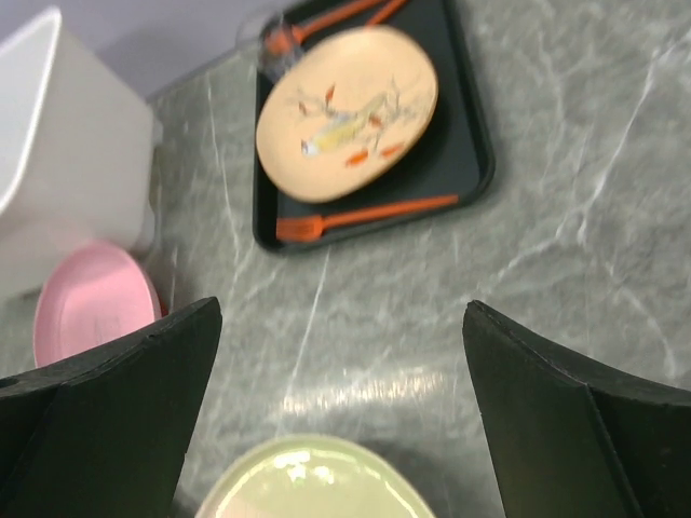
### The dark plate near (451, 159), left or right of the fingertips, and how much? In m, please.
right by 0.093 m

### How far in front of the tool tip does the dark plate sit along the approach axis, ignoring sideways offset? In m, please.
0.236 m

